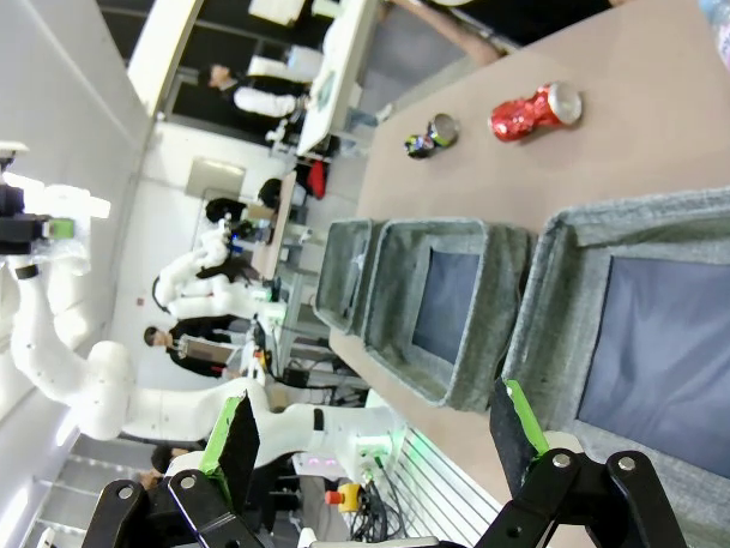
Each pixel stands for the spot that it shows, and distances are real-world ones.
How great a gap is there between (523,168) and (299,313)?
2.089m

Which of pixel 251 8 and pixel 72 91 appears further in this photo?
pixel 251 8

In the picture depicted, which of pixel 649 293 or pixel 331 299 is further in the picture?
pixel 331 299

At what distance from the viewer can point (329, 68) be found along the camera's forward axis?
80.14 inches

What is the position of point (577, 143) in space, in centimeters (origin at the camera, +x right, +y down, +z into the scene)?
(24.1, -14.9, 44.7)

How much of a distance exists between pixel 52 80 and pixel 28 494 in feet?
10.814

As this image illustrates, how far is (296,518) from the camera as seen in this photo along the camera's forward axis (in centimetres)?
400.4

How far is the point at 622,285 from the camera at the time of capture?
1.154ft

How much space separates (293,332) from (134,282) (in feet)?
13.388

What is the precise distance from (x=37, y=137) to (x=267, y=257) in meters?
1.791

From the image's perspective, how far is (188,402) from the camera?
907 mm

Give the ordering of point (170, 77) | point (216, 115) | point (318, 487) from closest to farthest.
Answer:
1. point (318, 487)
2. point (170, 77)
3. point (216, 115)

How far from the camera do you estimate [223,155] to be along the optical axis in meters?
5.799

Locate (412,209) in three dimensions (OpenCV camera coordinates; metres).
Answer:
(0.091, -0.123, 0.827)

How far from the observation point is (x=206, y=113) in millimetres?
5619

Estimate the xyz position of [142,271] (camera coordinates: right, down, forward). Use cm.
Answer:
(-305.3, -4.6, 551.1)

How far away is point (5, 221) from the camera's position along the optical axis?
399 mm

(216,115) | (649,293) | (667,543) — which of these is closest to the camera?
(667,543)

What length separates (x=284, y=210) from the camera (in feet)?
7.887

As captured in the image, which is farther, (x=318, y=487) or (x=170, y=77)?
(x=170, y=77)

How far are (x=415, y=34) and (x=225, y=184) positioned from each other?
3.434m

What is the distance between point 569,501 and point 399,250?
644 mm

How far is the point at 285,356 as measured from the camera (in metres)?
2.488
